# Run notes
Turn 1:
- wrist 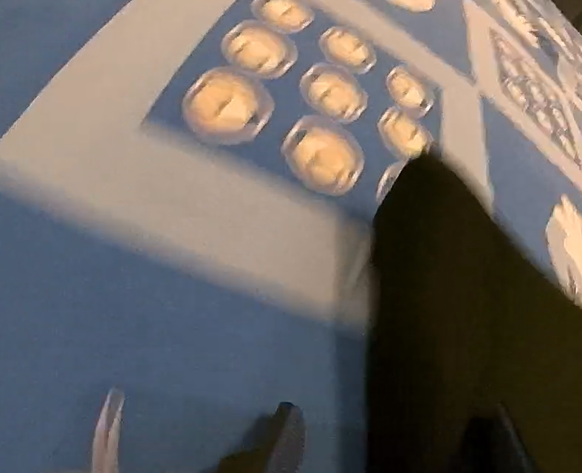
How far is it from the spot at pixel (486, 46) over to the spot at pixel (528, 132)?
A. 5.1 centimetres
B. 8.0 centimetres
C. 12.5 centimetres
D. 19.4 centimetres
C. 12.5 centimetres
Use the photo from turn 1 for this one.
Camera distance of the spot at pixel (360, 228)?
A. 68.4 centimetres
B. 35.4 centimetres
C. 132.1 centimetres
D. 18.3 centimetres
D. 18.3 centimetres
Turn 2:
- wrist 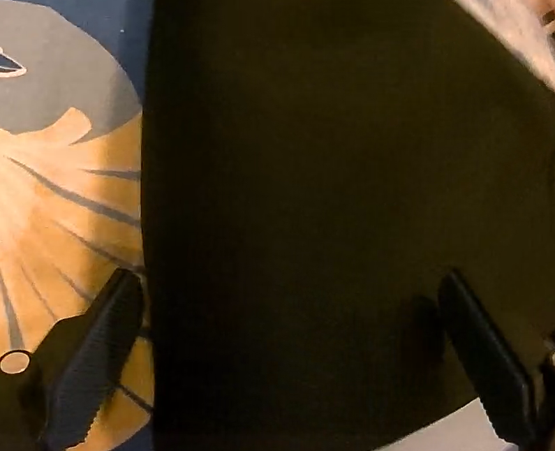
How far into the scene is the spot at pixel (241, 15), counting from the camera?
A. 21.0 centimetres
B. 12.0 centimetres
B. 12.0 centimetres
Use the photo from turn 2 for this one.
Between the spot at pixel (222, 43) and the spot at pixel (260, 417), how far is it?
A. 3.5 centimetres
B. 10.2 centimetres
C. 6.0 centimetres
B. 10.2 centimetres
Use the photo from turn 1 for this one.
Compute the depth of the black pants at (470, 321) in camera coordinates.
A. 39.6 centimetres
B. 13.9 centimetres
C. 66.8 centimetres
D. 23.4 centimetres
B. 13.9 centimetres
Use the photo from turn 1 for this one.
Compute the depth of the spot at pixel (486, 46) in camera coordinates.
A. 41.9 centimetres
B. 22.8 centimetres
A. 41.9 centimetres
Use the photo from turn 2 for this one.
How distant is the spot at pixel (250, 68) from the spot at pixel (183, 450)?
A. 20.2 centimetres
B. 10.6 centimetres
B. 10.6 centimetres
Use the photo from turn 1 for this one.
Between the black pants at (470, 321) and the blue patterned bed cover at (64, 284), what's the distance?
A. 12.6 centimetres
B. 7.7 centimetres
A. 12.6 centimetres
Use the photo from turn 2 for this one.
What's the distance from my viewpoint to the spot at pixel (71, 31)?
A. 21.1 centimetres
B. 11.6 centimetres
B. 11.6 centimetres
